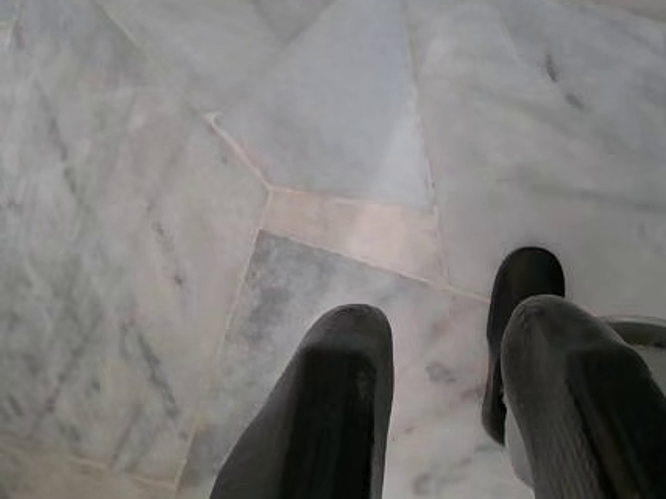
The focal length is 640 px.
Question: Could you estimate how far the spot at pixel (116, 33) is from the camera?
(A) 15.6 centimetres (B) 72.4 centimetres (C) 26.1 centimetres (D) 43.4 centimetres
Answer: B

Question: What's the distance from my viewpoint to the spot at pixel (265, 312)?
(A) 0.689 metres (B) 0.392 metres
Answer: A

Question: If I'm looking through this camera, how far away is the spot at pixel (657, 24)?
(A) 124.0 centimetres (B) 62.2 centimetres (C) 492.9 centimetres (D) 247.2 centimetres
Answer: B

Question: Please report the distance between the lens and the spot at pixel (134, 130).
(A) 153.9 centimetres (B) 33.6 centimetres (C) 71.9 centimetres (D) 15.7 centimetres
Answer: C

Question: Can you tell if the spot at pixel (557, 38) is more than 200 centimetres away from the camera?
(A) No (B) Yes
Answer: A

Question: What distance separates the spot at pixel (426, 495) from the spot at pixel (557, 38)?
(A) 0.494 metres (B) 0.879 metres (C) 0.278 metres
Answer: A

